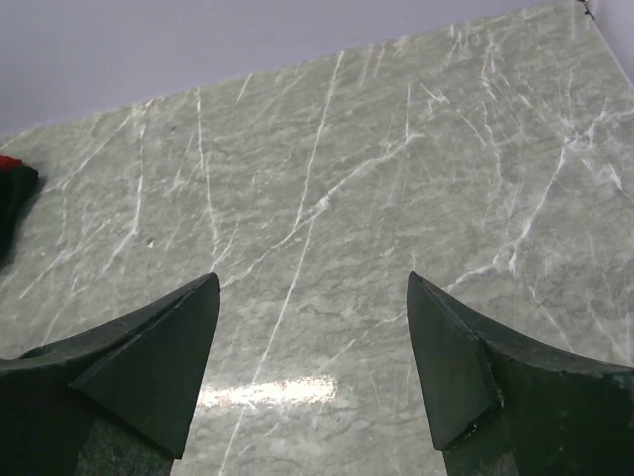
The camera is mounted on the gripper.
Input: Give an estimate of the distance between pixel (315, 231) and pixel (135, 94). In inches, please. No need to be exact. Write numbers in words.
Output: seventeen inches
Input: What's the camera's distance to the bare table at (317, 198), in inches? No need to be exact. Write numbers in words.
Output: nineteen inches
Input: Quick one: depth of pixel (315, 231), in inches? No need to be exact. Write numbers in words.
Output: eighteen inches
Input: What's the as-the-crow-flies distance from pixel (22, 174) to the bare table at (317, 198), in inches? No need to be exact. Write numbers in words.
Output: nineteen inches
